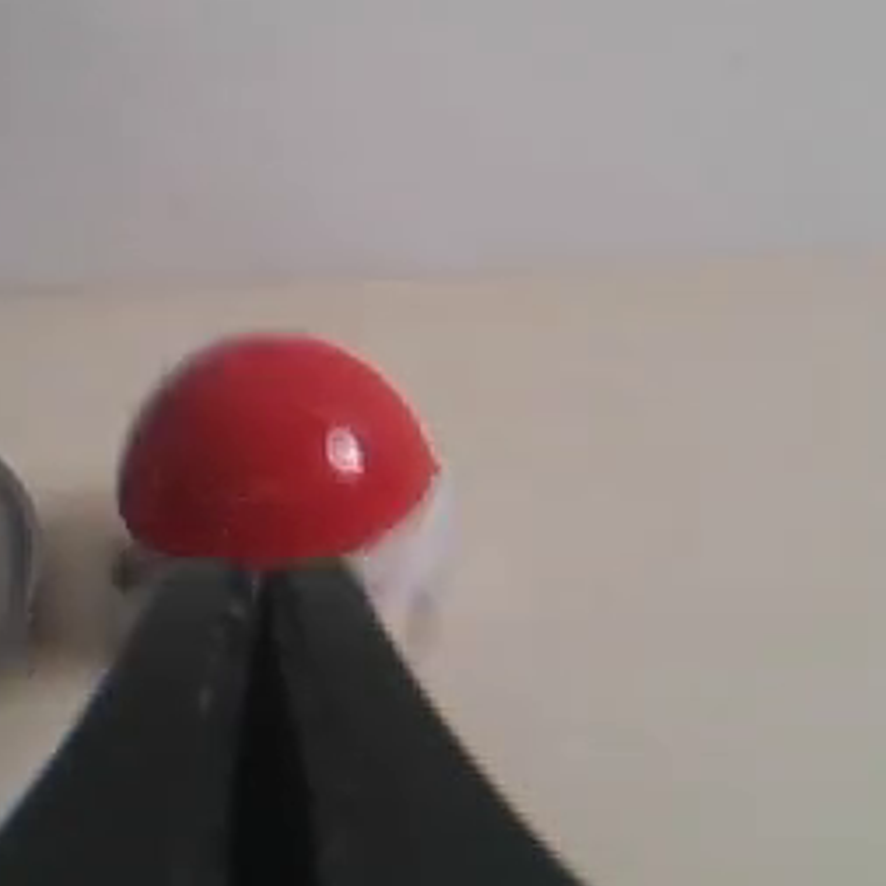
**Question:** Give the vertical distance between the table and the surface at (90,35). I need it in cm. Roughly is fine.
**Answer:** About 11 cm.

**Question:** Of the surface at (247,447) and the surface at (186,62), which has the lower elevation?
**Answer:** The surface at (247,447).

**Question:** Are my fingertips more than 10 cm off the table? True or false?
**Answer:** True.

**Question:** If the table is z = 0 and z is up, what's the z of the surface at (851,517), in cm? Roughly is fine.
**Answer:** About 0 cm.

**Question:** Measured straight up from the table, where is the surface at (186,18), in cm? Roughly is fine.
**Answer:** About 12 cm.

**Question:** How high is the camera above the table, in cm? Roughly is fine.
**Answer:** About 30 cm.

